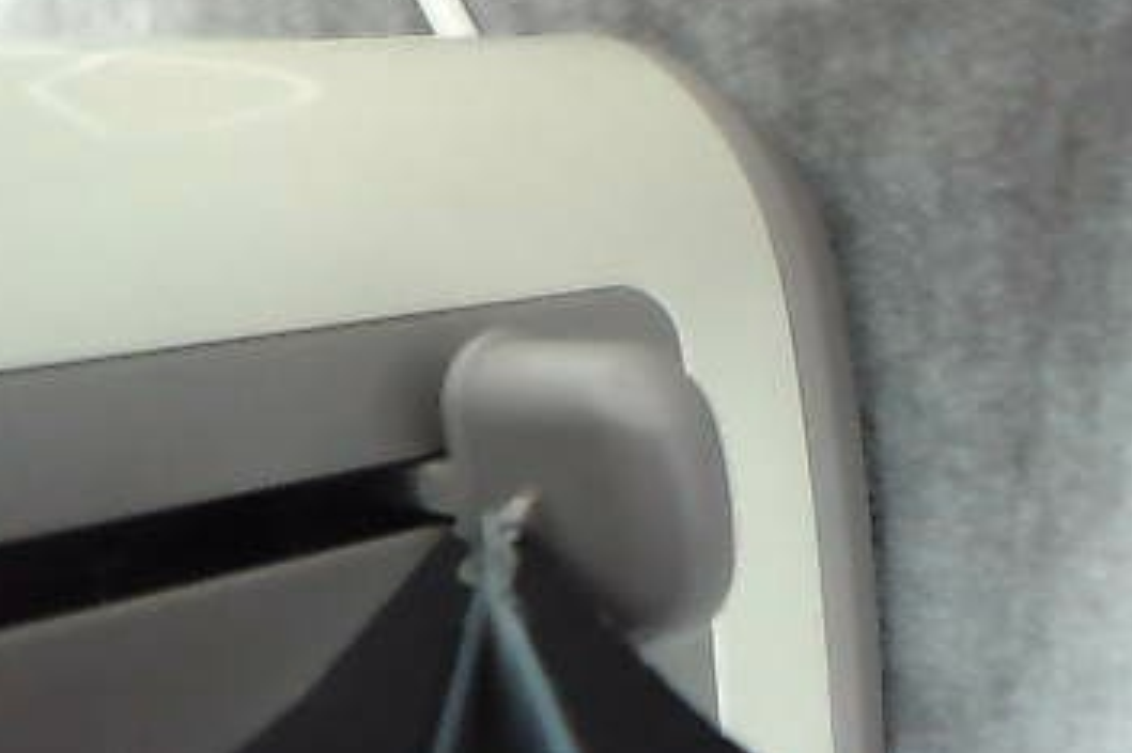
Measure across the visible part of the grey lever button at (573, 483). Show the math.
Physical span ~ 2.8 cm
Opposite edges: (444, 483), (726, 483)
Span in the image = 726 - 444 = 282 px
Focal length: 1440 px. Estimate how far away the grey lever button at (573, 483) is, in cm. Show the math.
Distance = focal length * physical span / span in the image = 1440 * 2.8 / 282 = 14.3 cm
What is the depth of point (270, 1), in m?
0.34
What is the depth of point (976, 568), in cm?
19.4
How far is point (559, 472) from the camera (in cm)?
14.0
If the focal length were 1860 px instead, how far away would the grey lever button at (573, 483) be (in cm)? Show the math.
Distance = focal length * physical span / span in the image = 1860 * 2.8 / 282 = 18.5 cm
